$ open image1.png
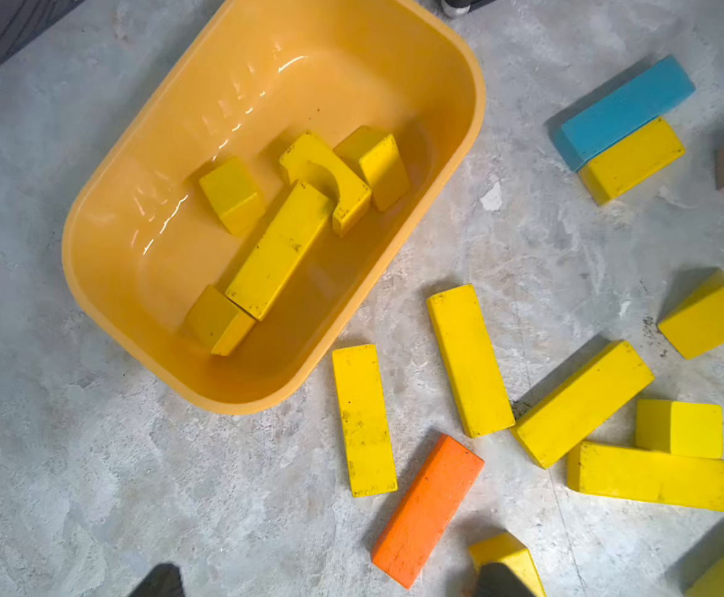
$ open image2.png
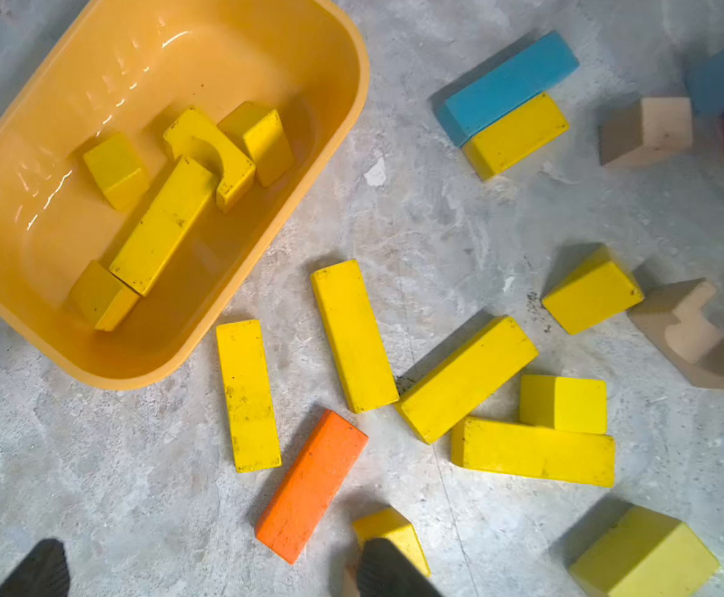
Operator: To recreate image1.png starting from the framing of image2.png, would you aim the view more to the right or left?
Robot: left
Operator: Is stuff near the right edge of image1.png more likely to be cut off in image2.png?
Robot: no
